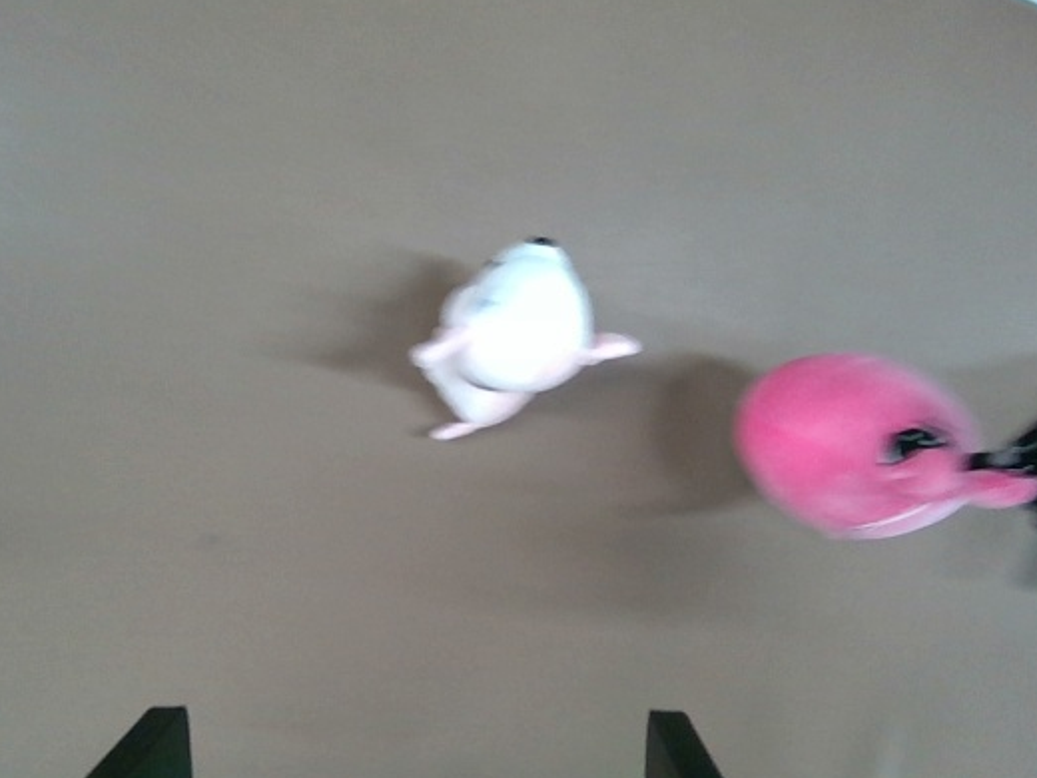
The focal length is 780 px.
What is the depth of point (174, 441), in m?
0.661
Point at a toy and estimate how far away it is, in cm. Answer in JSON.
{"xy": [515, 336], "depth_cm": 55.0}
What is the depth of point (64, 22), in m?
0.583
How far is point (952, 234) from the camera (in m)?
0.811
